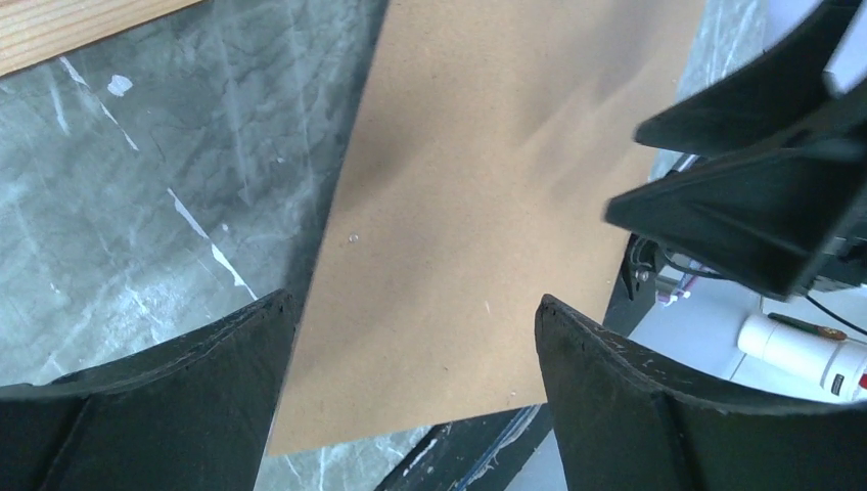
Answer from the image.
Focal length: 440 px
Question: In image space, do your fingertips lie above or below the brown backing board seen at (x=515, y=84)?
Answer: below

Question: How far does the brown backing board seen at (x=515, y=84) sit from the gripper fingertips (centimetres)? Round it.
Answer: 17 cm

